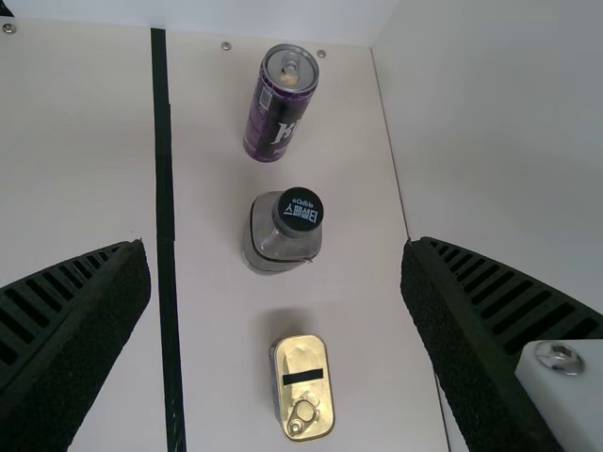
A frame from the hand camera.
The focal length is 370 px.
- Would a 30 millimetres slot accommodate the cap near (298, 214) widthwise? Return a boolean.
- false
- How do the can near (287, 80) and the cap near (298, 214) compare, which is closer to the camera?
- the cap
- Depth estimate for the bottle, please. I need it in millimeters.
- 299 millimetres
- Give your best guess for how wide the can near (287, 80) is. I need it in millimeters.
- 57 millimetres
- What is the true 3D distance from the cap near (298, 214) to the can near (287, 80) in millimeters?
- 137 millimetres
